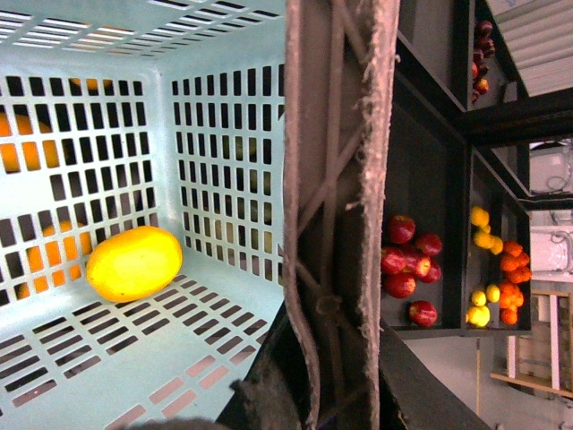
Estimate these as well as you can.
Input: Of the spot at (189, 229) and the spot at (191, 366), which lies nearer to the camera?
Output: The spot at (191, 366).
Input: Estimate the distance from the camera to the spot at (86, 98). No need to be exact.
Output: Around 11in.
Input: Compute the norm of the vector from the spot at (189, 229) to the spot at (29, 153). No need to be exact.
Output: Around 6in.
